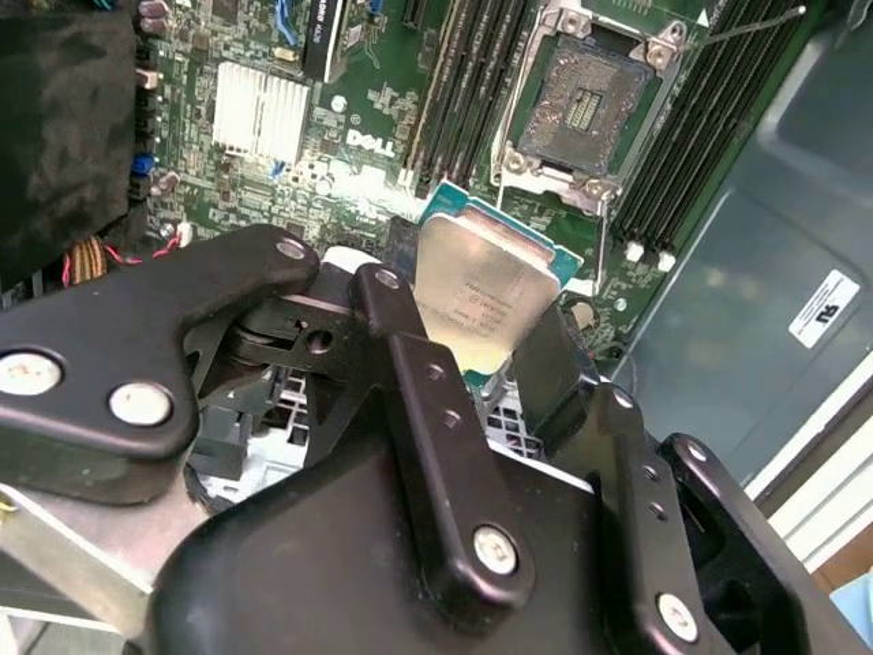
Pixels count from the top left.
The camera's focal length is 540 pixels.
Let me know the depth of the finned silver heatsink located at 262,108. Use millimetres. Looks like 273 millimetres.
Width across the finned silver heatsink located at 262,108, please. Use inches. Just about 1.8 inches.
